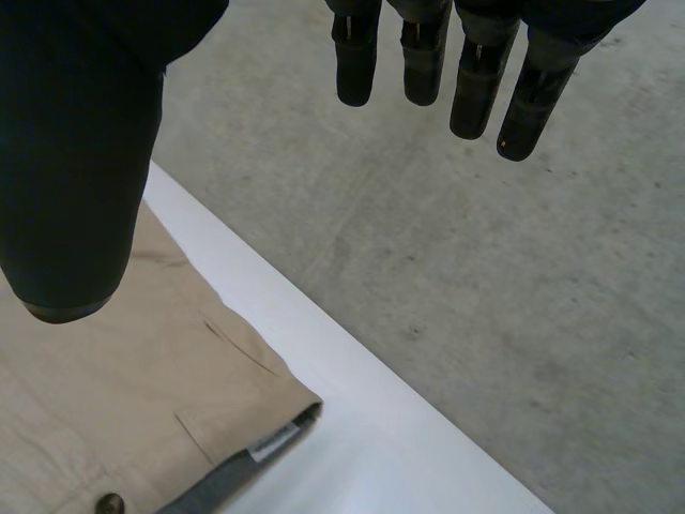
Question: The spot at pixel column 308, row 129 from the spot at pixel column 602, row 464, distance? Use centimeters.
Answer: roughly 68.5 cm

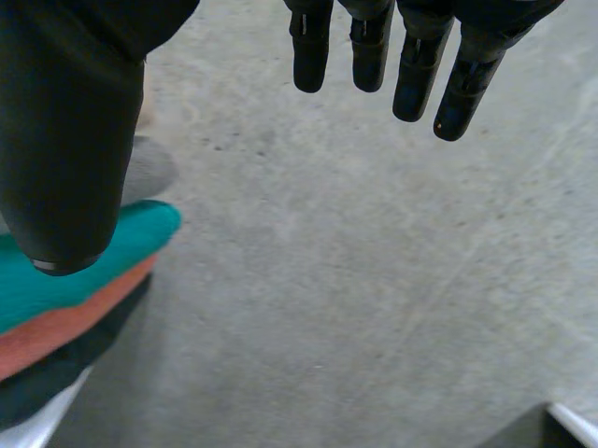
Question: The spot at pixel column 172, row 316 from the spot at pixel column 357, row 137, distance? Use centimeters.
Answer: roughly 48.8 cm

